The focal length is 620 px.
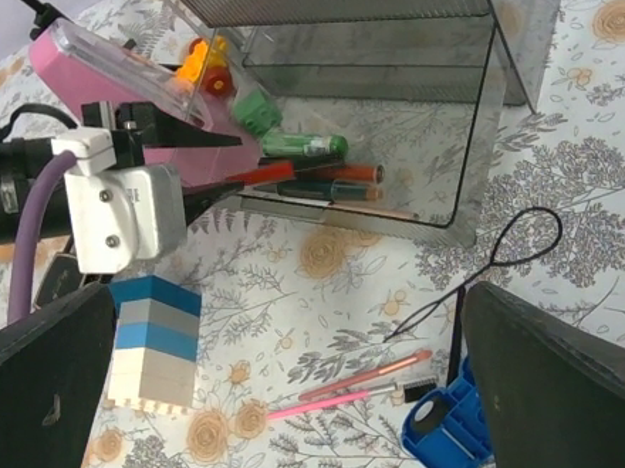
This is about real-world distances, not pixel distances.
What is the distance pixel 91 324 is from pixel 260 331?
1.220 ft

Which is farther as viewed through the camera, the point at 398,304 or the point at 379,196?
the point at 398,304

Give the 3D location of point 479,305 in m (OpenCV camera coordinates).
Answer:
(0.037, 0.016, 0.140)

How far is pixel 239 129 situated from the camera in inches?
21.99

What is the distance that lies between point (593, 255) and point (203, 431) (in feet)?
1.037

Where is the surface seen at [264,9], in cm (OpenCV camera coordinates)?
(-3.5, -16.2, 43.7)

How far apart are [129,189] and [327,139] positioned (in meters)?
0.210

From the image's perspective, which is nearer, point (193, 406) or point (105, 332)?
point (105, 332)

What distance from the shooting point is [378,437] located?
16.57 inches

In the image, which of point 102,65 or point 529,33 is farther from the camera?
point 102,65

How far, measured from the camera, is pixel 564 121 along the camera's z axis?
43.8 centimetres

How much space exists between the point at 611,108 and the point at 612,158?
1.51 inches

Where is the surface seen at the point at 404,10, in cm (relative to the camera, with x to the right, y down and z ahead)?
(5.8, -14.2, 38.8)

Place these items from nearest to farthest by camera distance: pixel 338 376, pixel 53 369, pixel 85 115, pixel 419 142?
pixel 53 369 → pixel 85 115 → pixel 338 376 → pixel 419 142

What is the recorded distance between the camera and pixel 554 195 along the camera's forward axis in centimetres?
42.3

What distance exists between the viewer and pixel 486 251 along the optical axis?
0.433m

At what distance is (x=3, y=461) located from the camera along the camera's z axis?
0.092 m

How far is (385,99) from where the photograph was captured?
52.0 centimetres

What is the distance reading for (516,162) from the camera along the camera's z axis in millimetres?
445

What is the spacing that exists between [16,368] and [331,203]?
35.0 centimetres

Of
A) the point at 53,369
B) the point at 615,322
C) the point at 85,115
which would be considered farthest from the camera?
the point at 615,322

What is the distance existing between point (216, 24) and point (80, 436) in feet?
1.387

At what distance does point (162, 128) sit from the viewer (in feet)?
1.108
